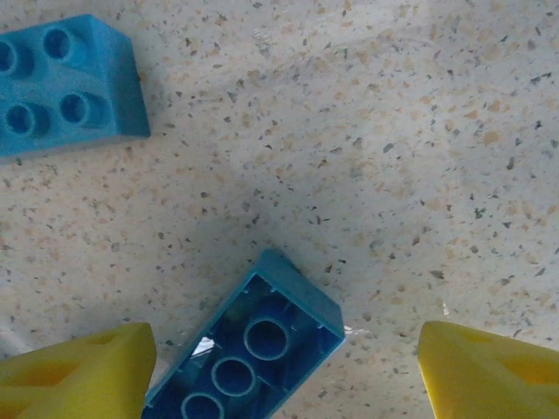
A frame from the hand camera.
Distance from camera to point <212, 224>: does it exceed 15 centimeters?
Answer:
No
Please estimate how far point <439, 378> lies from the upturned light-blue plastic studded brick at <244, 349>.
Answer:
5.2 centimeters
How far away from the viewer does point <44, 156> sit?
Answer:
The depth is 11.6 centimeters.
